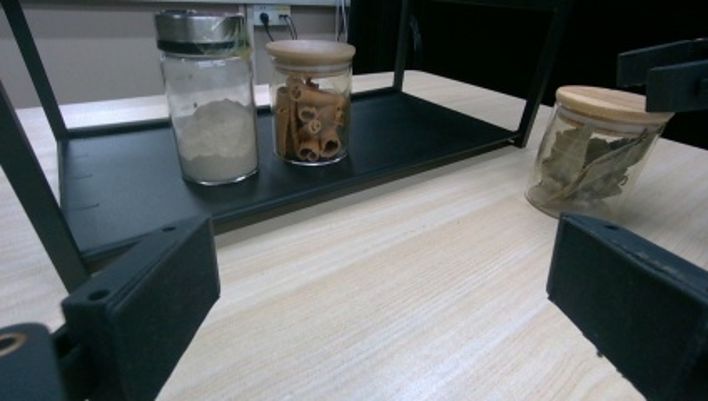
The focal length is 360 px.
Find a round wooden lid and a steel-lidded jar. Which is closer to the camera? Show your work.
Round wooden lid: at (293, 52), depth: about 28.3 cm
Steel-lidded jar: at (202, 37), depth: about 22.2 cm
Compare the depths: 22.2 < 28.3
Closer: steel-lidded jar
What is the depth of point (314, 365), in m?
0.161
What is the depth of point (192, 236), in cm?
8.1
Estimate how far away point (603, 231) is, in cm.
8.0
